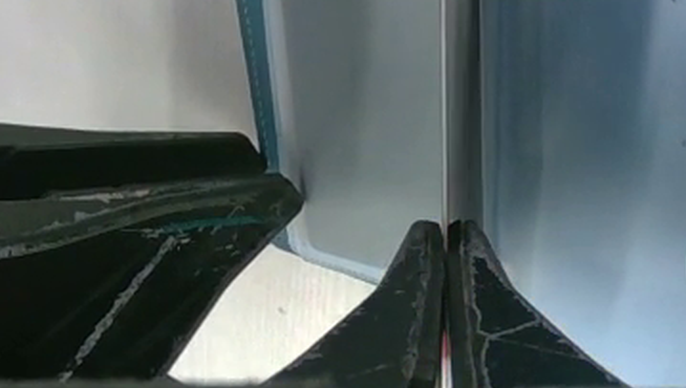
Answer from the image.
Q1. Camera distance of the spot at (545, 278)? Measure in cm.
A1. 18.8 cm.

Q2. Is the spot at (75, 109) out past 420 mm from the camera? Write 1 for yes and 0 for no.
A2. 0

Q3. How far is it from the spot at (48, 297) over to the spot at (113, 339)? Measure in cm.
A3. 2.0 cm.

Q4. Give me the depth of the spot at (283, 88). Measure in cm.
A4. 21.4 cm.

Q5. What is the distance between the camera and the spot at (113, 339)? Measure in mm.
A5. 200 mm.

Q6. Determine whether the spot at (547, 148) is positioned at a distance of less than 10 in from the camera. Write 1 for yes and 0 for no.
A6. 1

